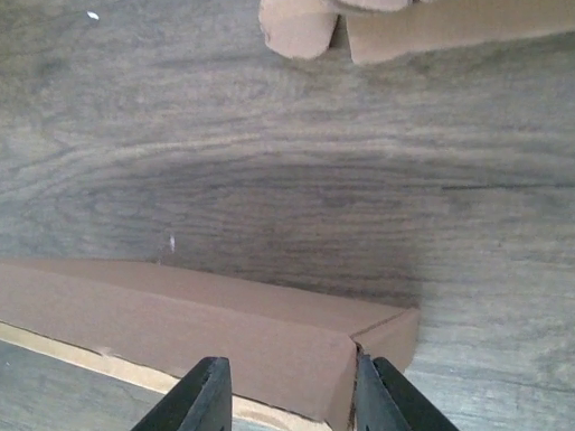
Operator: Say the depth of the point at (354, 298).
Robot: The point at (354, 298) appears at a camera distance of 26.0 centimeters.
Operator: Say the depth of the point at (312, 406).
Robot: The point at (312, 406) appears at a camera distance of 11.8 centimeters.
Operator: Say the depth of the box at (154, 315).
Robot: The box at (154, 315) appears at a camera distance of 16.5 centimeters.
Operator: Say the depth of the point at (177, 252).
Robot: The point at (177, 252) appears at a camera distance of 31.6 centimeters.
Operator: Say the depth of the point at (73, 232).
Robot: The point at (73, 232) appears at a camera distance of 35.9 centimeters.
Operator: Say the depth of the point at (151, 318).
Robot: The point at (151, 318) appears at a camera distance of 16.3 centimeters.
